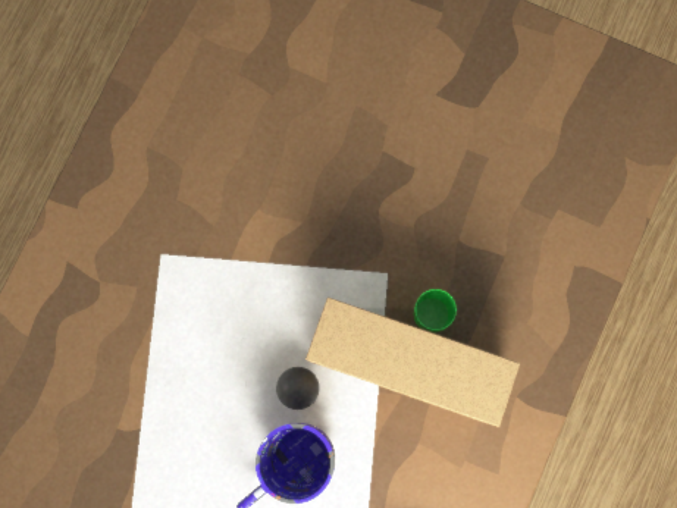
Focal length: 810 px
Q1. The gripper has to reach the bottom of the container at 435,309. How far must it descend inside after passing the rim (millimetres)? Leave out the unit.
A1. 54

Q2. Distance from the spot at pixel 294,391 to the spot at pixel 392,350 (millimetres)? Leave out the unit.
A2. 114

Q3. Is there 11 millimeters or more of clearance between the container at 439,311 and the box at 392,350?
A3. no

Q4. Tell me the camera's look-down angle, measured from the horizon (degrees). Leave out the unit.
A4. 80

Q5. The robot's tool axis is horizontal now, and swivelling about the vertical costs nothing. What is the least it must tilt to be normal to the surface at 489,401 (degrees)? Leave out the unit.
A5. 90

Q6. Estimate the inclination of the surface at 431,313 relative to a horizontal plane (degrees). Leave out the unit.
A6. 0

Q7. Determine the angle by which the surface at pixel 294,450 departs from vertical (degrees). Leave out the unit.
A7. 90

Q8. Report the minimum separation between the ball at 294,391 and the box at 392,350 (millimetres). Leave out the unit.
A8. 8

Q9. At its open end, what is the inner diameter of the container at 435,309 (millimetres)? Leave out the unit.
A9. 37

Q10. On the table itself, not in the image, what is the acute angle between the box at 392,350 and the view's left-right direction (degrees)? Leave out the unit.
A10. 19

